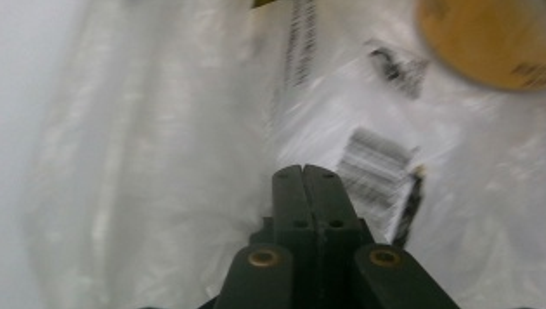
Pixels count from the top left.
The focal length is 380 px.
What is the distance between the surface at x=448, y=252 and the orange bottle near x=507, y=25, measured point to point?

The distance is about 7.8 centimetres.

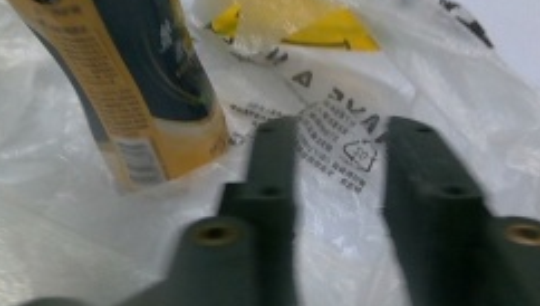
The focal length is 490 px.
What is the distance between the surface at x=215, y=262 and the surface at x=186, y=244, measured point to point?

The distance is about 0.7 centimetres.

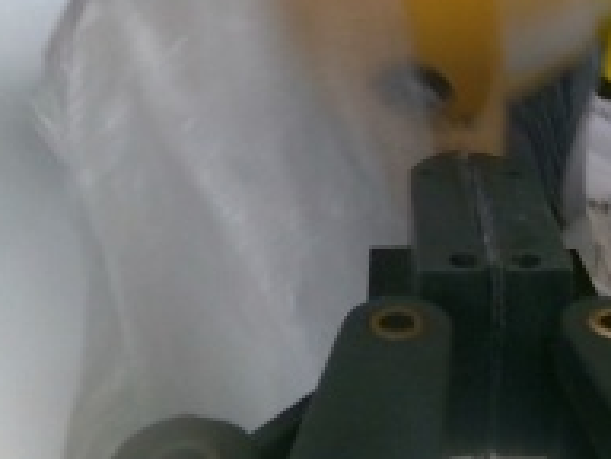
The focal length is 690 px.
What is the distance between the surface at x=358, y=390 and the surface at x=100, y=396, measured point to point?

The distance is about 17.4 centimetres.

